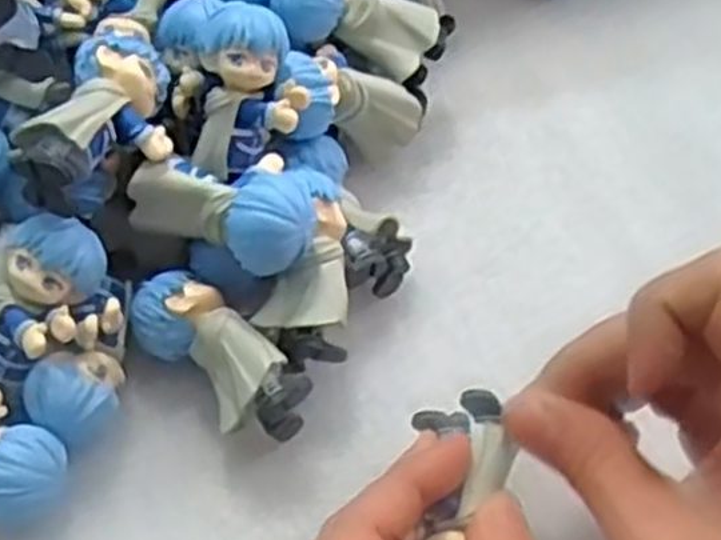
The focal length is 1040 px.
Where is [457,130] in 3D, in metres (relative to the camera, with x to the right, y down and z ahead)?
(0.036, -0.053, 0.392)

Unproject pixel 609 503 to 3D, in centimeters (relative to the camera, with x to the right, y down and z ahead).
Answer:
(6.1, 5.7, 25.5)

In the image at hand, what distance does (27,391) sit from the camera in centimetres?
29.9

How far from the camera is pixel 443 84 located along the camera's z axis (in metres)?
0.402

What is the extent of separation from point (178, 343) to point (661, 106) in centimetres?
21.4

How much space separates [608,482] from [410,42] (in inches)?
6.90

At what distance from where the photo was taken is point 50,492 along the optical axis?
0.939 ft

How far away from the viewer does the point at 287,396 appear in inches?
11.72

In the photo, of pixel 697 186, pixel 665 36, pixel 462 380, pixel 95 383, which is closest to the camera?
pixel 95 383

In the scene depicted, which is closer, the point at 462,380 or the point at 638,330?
the point at 638,330

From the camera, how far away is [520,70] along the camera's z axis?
16.22 inches

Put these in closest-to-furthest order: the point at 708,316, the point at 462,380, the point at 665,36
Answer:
the point at 708,316, the point at 462,380, the point at 665,36

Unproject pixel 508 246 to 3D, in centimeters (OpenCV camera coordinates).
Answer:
(5.2, -0.8, 36.5)

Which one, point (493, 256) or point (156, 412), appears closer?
point (156, 412)

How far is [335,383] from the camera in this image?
330 mm

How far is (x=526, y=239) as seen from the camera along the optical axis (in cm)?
36.7

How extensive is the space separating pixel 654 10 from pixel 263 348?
0.797 ft

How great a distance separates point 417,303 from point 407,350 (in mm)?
18

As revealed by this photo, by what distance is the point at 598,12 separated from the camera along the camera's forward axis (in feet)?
1.424

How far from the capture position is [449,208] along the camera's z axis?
1.224 feet

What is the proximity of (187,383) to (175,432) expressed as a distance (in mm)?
17

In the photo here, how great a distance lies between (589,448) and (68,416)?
0.143 meters

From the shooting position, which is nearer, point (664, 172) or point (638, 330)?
point (638, 330)
